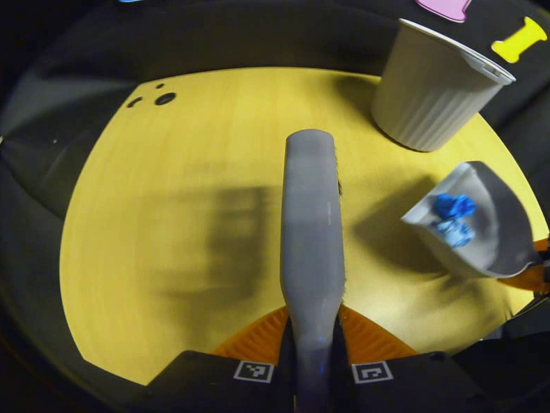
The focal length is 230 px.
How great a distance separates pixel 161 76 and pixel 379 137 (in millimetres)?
427

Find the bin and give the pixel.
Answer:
(438,87)

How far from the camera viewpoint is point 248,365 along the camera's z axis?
6.8 centimetres

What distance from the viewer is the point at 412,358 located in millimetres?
56

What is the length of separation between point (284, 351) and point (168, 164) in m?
0.24

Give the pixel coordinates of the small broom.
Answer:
[310,230]

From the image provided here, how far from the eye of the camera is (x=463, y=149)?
277 mm

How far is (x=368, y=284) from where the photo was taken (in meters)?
0.18

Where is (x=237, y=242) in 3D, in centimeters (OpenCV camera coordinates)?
(-3.5, 3.7, 20.0)

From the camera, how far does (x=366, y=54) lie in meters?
0.31

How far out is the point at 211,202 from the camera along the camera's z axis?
0.22 metres

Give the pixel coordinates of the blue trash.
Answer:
(456, 204)

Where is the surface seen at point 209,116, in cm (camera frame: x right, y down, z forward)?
(-9.7, -14.1, 28.1)

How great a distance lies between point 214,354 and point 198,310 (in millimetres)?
109

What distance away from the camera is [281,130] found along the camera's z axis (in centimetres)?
26.8

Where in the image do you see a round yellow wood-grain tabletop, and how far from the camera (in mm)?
(204, 244), 198 mm

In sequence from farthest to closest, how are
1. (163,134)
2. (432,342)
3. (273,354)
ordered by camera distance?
(163,134), (432,342), (273,354)

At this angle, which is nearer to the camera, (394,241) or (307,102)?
(394,241)

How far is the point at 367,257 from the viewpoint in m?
0.19

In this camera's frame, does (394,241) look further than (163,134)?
No

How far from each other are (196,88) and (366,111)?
286 mm

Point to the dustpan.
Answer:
(497, 230)
